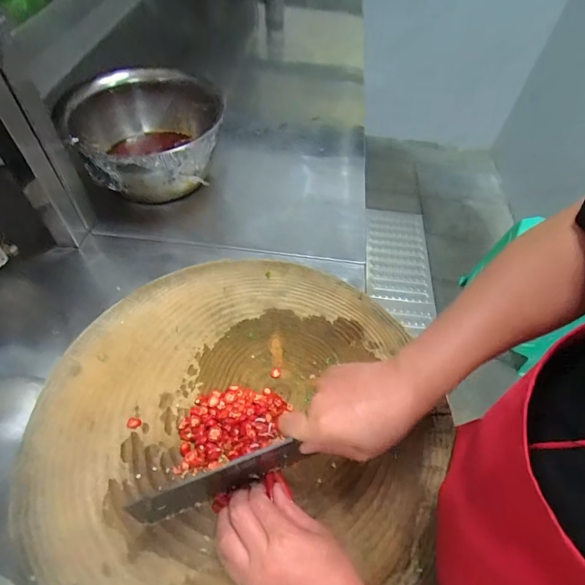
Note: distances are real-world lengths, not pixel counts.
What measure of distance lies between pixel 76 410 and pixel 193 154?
1.478ft

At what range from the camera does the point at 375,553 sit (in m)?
0.36

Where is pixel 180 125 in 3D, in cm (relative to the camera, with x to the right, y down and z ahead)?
(-24.9, -37.0, 84.3)

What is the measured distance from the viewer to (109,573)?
33.7 centimetres

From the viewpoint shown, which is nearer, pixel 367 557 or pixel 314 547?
pixel 314 547

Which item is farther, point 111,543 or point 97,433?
point 97,433

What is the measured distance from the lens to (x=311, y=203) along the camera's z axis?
756 mm

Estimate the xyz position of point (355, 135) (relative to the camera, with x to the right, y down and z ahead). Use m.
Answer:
(0.155, -0.387, 0.936)

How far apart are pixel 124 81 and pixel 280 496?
2.560 ft

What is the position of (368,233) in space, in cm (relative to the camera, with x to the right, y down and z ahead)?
(38.5, -29.6, 191.8)

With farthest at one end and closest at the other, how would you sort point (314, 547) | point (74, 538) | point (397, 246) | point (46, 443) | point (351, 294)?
point (397, 246), point (351, 294), point (46, 443), point (74, 538), point (314, 547)

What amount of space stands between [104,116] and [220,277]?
47.6 centimetres

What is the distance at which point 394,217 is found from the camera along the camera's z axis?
1.94 meters

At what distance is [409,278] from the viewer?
5.590 ft

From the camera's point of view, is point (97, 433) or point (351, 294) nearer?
point (97, 433)

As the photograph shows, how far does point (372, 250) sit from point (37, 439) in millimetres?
1667

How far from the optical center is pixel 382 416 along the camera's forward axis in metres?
0.31

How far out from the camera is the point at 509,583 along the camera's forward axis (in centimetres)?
19.5

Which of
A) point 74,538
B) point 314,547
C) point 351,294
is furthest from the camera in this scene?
point 351,294

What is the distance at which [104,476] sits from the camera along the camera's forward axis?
0.39 meters

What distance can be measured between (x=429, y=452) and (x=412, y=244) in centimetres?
154.2

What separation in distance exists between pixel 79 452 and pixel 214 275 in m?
0.26

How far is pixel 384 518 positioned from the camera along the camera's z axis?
0.38 meters
